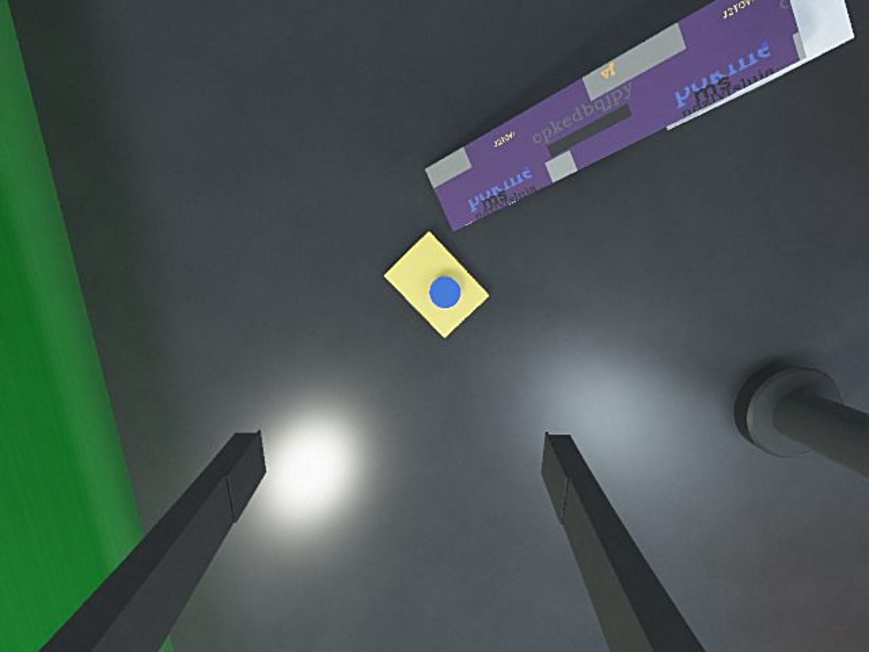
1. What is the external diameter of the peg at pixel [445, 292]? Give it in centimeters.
~2.8 cm
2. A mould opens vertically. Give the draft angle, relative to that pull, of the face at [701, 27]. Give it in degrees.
~69 degrees
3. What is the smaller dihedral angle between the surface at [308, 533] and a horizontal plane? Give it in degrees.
~0 degrees
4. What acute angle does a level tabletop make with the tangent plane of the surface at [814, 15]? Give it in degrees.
~0 degrees
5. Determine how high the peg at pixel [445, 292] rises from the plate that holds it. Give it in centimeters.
~0.9 cm
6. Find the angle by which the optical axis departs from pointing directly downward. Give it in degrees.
~10 degrees
